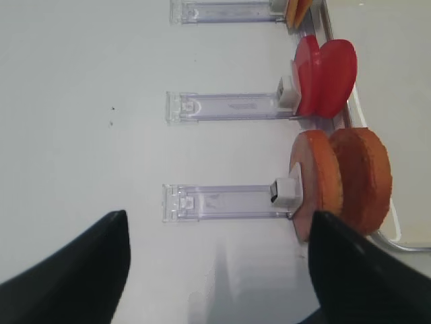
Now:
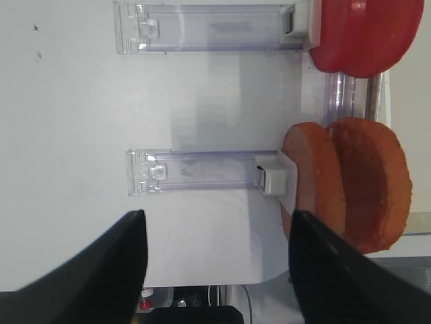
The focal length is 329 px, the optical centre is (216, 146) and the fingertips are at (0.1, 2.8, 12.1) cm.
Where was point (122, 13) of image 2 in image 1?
[171, 98]
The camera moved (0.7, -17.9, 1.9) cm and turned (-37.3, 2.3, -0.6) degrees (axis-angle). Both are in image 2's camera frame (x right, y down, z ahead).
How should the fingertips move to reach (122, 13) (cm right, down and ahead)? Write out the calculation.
Match in image 1: (171, 98)
Lens distortion: small
With the camera's turn undone = (171, 98) rotated by (37.3, -2.3, 0.6) degrees = (137, -193)
Parallax in y = -193 - 13 = -206 px
Pixels from centre = -193 - 146 = -339 px
Depth = (focal length × move down - pixels from centre × move ahead) / parallax = (329 × (-17.9) - (-339) × 1.9) / (-206) = (-5889.1 - (-644.1)) / (-206) = -5245 / (-206) = 25.5 cm
Right of the camera = (x - centre x) × depth / focal length = (122 - 216) × 25.5 / 329 = -7.3 cm
Down from the camera = (y - centre y) × depth / focal length = (13 - 146) × 25.5 / 329 = -10.3 cm
Offset = (right, down, depth) - fingertips = (-7.3, -10.3, 25.5) - (0.1, 2.8, 12.1) = (-7.4, -13.1, 13.4) cm
Is that point where the fingertips would close? no
